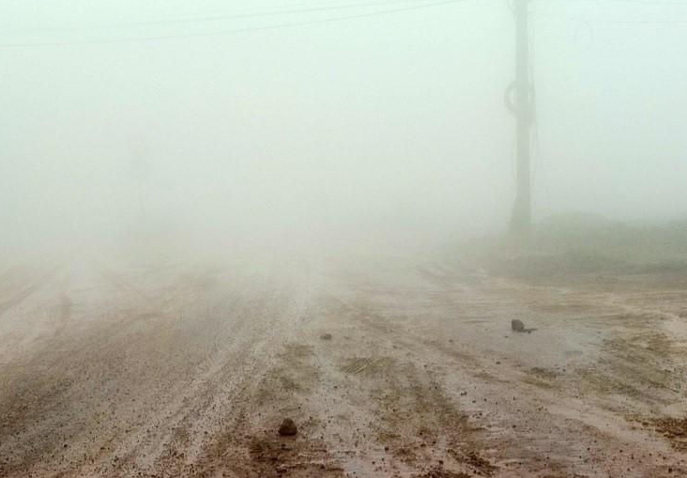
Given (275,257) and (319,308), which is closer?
(319,308)

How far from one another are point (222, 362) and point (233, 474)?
10.9 feet

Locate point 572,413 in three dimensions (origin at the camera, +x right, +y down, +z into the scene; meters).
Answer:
(2.20, 1.68, 5.91)

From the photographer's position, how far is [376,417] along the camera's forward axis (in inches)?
239

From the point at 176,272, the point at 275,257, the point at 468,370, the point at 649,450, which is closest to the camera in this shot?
the point at 649,450

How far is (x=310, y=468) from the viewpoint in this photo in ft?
16.3

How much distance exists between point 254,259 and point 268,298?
8.51m

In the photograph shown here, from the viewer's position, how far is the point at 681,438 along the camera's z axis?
524cm

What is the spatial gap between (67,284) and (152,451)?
12.3 m

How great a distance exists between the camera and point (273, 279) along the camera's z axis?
16121mm

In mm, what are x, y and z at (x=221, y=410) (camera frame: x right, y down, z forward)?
(-1258, 1766, 6384)

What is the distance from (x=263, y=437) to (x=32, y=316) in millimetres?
7995

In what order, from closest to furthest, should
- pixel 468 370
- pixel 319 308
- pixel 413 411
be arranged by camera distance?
pixel 413 411 → pixel 468 370 → pixel 319 308

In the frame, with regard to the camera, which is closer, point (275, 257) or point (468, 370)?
point (468, 370)

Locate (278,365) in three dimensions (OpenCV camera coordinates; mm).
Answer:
(-832, 1619, 7915)

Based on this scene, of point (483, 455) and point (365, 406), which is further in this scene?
point (365, 406)

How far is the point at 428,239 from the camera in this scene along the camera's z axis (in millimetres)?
27929

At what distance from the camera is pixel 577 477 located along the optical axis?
4.62 metres

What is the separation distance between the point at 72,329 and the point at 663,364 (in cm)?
902

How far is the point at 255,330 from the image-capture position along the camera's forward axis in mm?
10036

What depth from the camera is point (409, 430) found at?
5691 mm

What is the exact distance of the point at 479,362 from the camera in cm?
782

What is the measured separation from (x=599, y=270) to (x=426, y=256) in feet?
22.2
